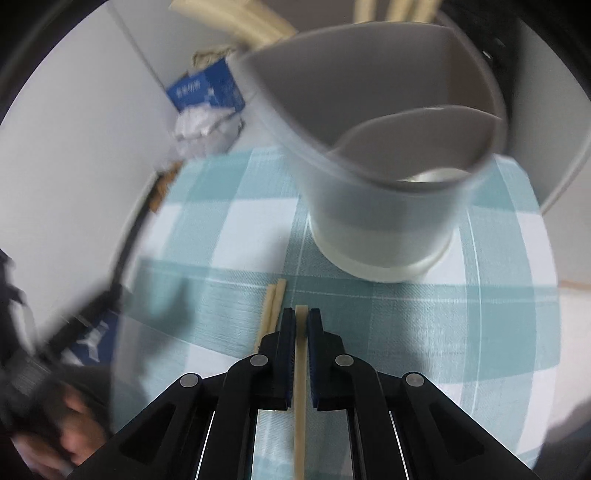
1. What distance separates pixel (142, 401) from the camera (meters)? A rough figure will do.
about 0.15 m
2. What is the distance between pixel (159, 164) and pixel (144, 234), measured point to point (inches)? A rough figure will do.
about 14 in
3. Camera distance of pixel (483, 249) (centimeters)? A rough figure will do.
about 15 cm
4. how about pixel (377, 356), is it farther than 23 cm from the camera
no
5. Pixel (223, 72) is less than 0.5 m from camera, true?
no
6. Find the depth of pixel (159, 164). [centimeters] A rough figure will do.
about 91 cm
